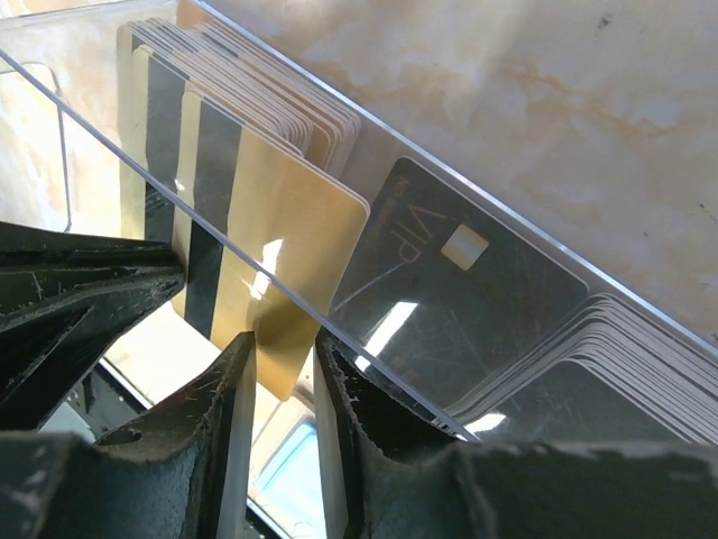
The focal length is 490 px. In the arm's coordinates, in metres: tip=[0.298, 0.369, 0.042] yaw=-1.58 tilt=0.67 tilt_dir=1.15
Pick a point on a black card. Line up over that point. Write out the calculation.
Black card: at (441, 261)
Where the gripper would land: (284, 339)
Error right in the image ≈ 0.036 m
Error up in the image ≈ 0.031 m
Image right, in the arm's axes = (cos(yaw), sin(yaw)) = (cos(-1.58), sin(-1.58)) = (-0.009, -1.000)
Image up, in the arm's axes = (-sin(yaw), cos(yaw)) = (1.000, -0.009)
Move = error right * image right + error up * image up = 0.036 * (-0.009, -1.000) + 0.031 * (1.000, -0.009) = (0.031, -0.036) m
New position = tip + move = (0.298, 0.369) + (0.031, -0.036) = (0.329, 0.333) m
Length of the move = sqrt(0.031^2 + (-0.036)^2) = 0.048 m
Lined up before the move (within 0.02 m)? 0.048 >= 0.02, so no
